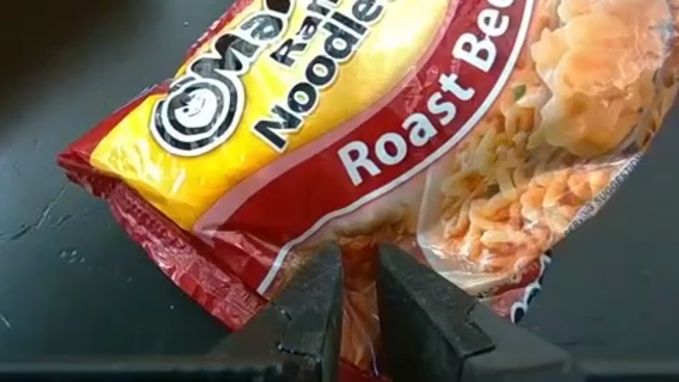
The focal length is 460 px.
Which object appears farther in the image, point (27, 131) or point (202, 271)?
point (27, 131)

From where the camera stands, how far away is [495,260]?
96 millimetres

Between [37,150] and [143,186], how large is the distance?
0.060 meters

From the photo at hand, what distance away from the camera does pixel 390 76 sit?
0.304 feet

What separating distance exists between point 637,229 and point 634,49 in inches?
1.66

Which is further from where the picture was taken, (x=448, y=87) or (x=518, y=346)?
(x=448, y=87)

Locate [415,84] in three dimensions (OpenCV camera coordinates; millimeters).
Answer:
(15, -22, 93)

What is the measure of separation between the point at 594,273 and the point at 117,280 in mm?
116

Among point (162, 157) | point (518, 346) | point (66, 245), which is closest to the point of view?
point (518, 346)

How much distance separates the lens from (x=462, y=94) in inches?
3.70

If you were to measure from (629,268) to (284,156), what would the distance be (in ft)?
0.275

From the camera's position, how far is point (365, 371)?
9.3cm

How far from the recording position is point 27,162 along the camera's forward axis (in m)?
0.126

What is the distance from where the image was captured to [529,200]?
0.327 feet

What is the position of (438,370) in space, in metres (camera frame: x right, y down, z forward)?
(0.014, 0.026, 0.066)

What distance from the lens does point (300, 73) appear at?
0.306 feet

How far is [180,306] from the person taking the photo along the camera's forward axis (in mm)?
110

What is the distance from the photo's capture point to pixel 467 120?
9.4 cm

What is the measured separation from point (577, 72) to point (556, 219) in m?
0.031

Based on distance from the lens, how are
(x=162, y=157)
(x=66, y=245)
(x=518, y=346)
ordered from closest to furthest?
1. (x=518, y=346)
2. (x=162, y=157)
3. (x=66, y=245)

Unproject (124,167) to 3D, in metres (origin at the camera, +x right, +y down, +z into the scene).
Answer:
(-0.045, -0.005, 0.092)

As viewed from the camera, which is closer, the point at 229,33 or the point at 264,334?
the point at 264,334

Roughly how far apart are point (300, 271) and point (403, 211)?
0.025 metres
